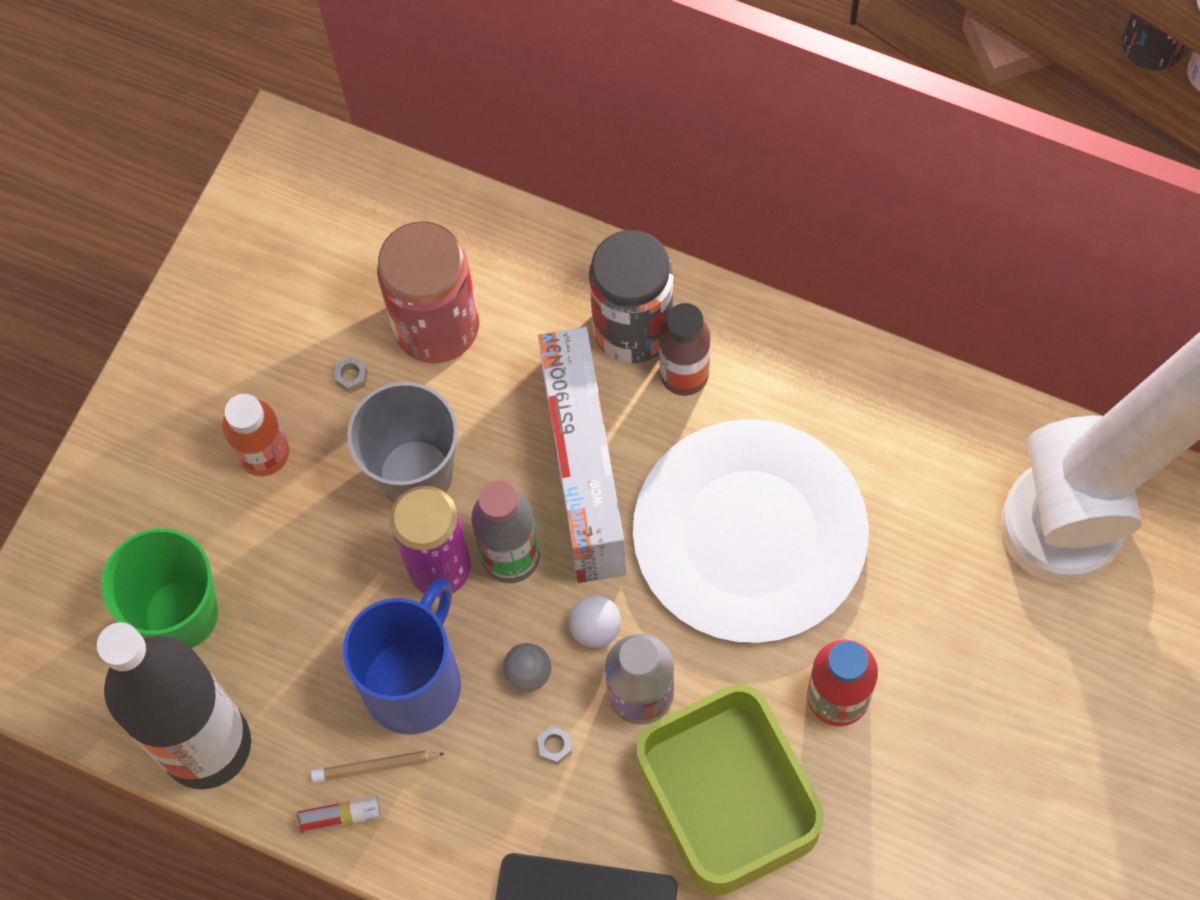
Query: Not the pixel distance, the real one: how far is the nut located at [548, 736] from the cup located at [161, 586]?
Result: About 0.35 metres apart.
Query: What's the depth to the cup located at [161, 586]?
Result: It's 1.85 metres away.
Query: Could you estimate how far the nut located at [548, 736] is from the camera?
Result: Approximately 1.79 metres.
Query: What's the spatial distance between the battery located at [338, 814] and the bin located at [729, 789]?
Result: It comes to 0.31 metres.
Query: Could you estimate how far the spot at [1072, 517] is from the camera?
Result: 1.70 metres, roughly.
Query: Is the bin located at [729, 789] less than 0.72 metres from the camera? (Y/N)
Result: N
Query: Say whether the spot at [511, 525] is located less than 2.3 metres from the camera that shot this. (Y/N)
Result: Y
